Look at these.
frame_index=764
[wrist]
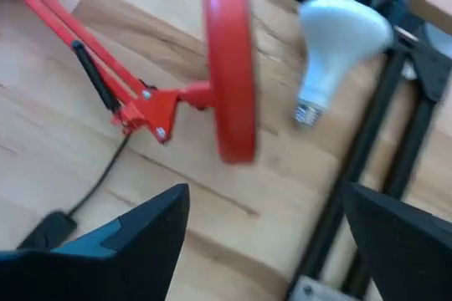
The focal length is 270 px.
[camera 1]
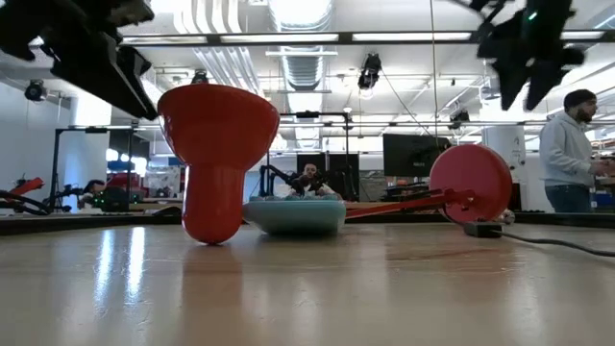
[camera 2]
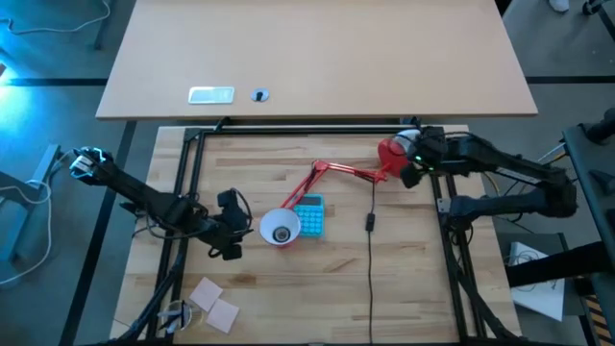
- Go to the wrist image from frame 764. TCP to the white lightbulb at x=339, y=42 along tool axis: 173 mm
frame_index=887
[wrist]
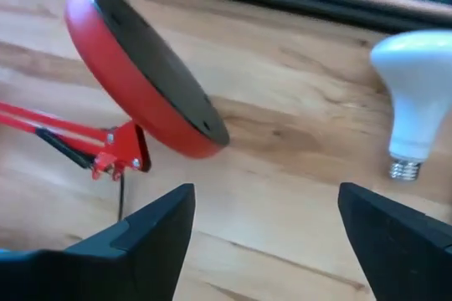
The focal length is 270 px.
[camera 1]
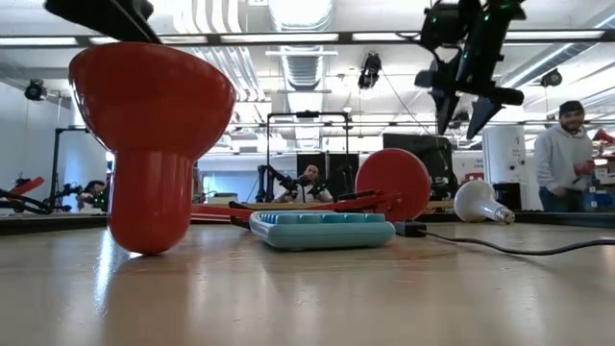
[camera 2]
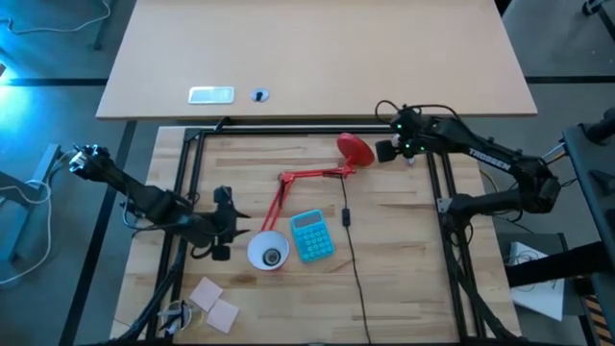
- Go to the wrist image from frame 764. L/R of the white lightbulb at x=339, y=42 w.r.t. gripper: Right
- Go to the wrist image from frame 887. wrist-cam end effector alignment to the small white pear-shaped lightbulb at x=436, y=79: Right 126 mm, then up 36 mm
